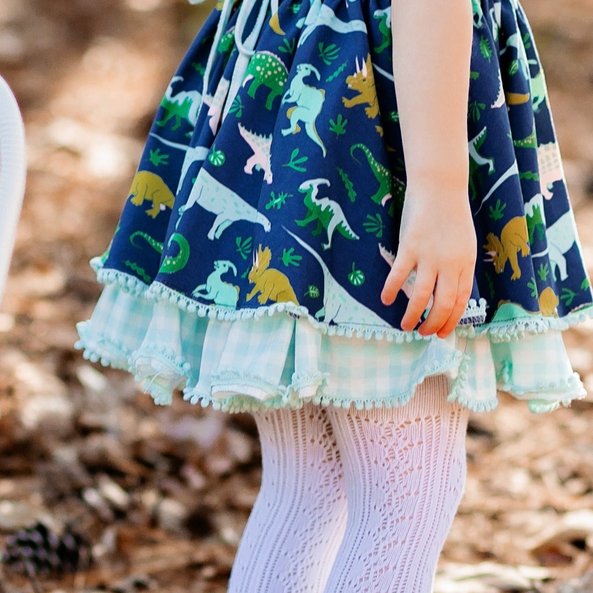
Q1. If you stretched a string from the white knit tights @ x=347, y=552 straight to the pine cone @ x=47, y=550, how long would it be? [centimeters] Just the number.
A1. 50.2

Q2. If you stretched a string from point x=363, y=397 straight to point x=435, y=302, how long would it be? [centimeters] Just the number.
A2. 6.8

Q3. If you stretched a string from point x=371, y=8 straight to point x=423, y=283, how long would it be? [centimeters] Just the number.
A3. 16.8

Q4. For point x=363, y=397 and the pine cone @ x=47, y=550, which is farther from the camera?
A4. pine cone @ x=47, y=550

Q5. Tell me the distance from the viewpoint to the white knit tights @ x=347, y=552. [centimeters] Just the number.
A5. 110.0

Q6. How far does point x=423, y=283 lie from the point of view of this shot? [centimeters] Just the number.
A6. 99.4

